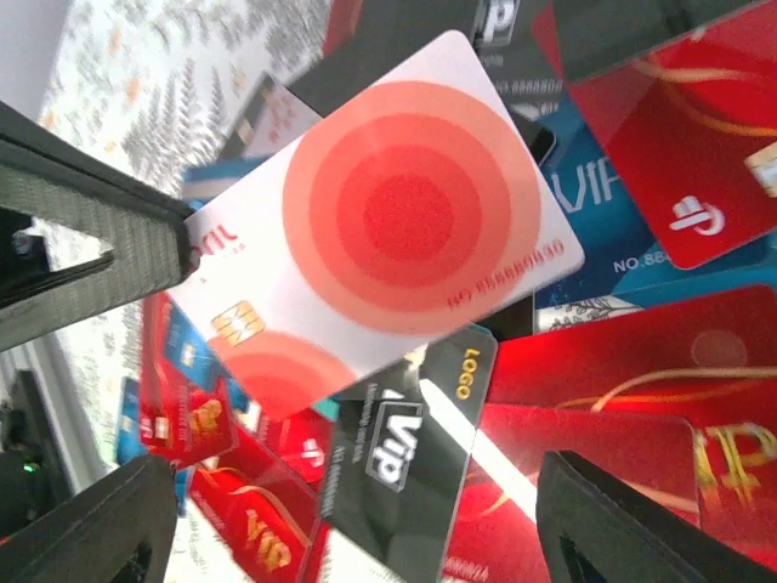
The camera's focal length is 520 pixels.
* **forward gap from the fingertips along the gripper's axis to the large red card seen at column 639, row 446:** 2.7 cm.
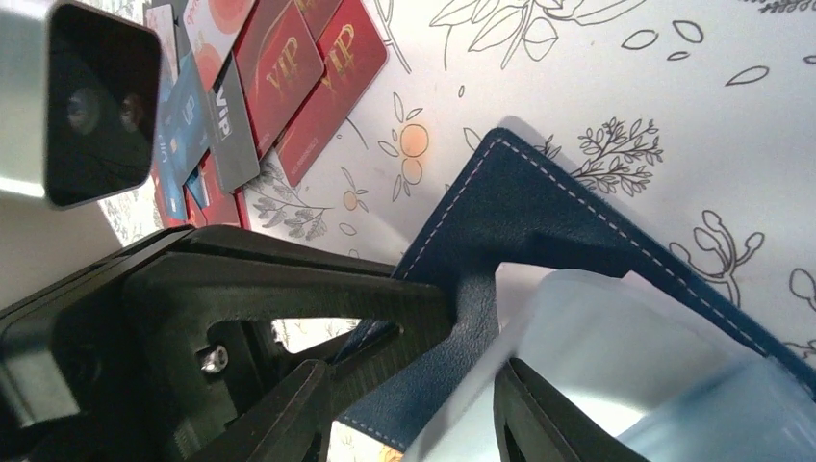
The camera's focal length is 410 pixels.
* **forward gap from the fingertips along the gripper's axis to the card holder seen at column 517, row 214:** 2.9 cm.
